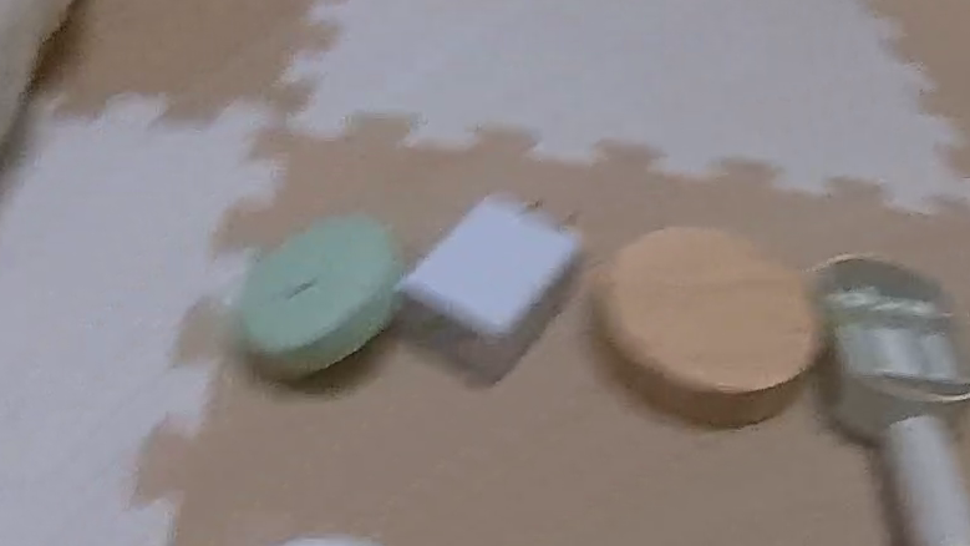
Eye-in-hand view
Prompt: To slide the white cylindrical handle near column 930, row 500 toward the centre of the photo, which side of it should you push on, left or right?
1. right 2. left
Response: 1.

Prompt: Sorting the mint-green round disc near column 316, row 297 and the white cylindrical handle near column 930, row 500 by pixel row counted from the top, smallest first, which ends up first in the list: the white cylindrical handle near column 930, row 500 or the mint-green round disc near column 316, row 297?
1. the white cylindrical handle 2. the mint-green round disc
Response: 2.

Prompt: If your gaze crosses the photo side to side and lands on the white cylindrical handle near column 930, row 500 earlier than the white rectangular charger block near column 493, row 284, which edge is it heading toward, right or left?
1. right 2. left
Response: 2.

Prompt: What sign is the mint-green round disc near column 316, row 297's horizontal offset from centre if leftward counts as positive, negative or positive?
1. positive 2. negative
Response: 1.

Prompt: If the image were rotated 180 degrees in its own plane, which side of the mint-green round disc near column 316, row 297 would the white rectangular charger block near column 493, row 284 be on, right or left?
1. left 2. right
Response: 1.

